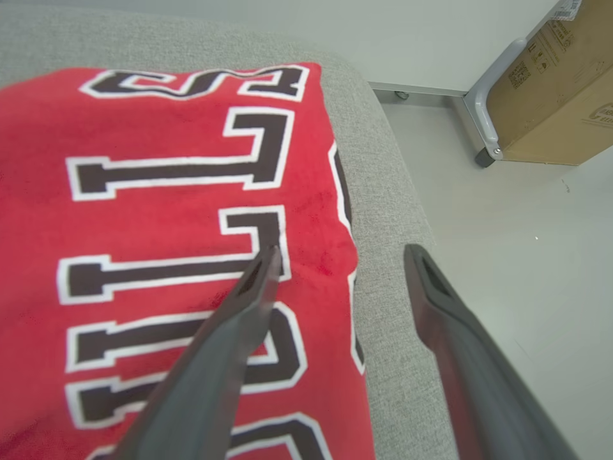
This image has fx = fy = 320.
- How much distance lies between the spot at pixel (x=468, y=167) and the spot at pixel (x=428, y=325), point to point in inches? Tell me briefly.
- Looks like 28.9 inches.
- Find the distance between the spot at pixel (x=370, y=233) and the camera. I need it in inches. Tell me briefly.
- 7.4 inches or so.
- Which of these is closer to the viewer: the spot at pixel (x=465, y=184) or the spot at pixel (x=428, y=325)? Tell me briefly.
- Should be the spot at pixel (x=428, y=325).
